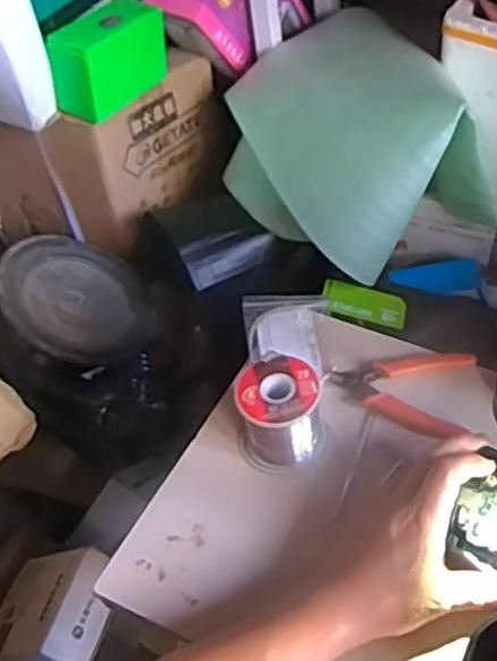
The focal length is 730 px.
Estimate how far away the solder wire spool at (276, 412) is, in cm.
56.8
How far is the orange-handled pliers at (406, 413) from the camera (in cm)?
60.4
